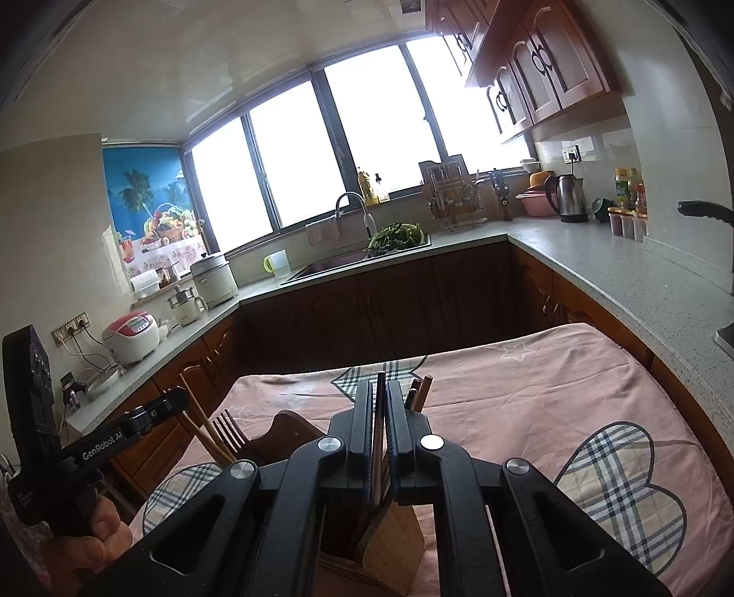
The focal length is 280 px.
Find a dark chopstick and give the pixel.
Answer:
(380,381)

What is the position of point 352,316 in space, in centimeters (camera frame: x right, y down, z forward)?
(-10.0, 0.5, 140.0)

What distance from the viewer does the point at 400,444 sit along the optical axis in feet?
0.257

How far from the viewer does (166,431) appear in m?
0.862

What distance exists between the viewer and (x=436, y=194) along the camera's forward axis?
1428 mm

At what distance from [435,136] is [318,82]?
0.970m

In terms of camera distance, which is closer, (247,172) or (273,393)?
(273,393)

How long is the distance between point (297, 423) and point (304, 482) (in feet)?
0.410

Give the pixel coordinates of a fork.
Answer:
(229, 432)

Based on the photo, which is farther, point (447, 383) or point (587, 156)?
point (587, 156)

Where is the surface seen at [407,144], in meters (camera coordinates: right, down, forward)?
(0.238, -1.167, 1.681)

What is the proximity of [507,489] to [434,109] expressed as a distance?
212.4 centimetres

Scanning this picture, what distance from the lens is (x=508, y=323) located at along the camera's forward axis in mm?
1247

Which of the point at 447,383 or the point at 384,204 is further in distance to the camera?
the point at 384,204

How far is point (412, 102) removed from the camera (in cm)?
154.8

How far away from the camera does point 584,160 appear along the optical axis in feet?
3.134

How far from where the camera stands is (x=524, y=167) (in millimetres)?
1459

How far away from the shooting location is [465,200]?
141.3cm

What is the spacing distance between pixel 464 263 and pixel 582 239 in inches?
21.59
